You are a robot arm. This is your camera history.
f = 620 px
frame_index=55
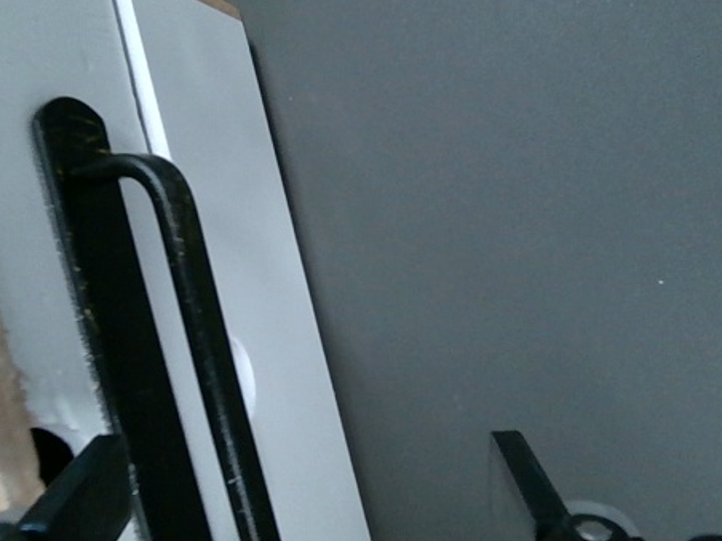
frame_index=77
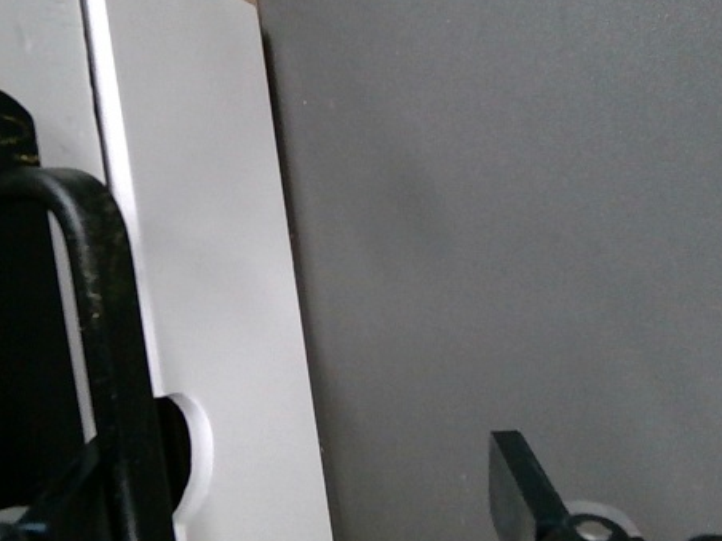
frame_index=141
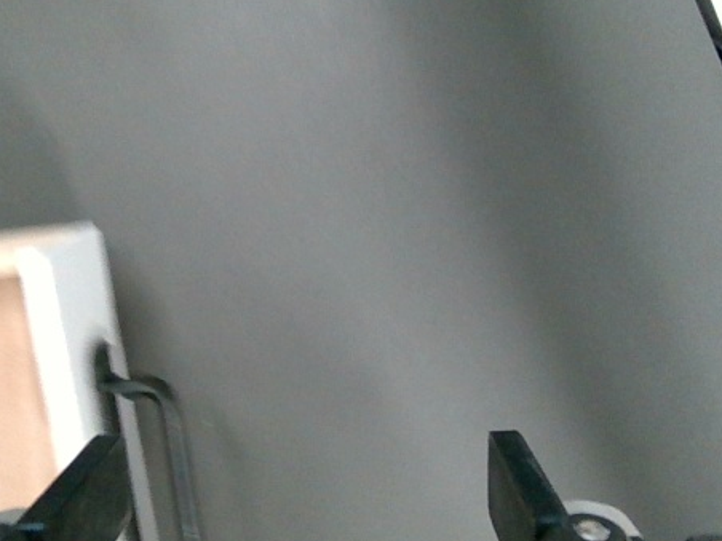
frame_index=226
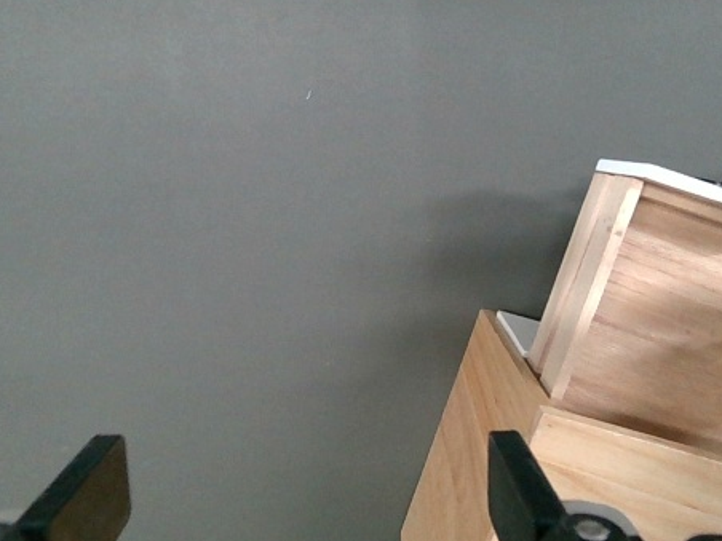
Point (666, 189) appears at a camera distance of 38 cm.
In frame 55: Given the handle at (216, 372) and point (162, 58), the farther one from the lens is point (162, 58).
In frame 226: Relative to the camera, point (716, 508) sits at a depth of 40 cm.
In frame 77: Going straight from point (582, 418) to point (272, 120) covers 19 cm.
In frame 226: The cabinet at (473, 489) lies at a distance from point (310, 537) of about 26 cm.
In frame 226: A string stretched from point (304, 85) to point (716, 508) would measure 44 cm.
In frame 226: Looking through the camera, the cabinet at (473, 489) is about 48 cm away.
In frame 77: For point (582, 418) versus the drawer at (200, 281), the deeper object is point (582, 418).
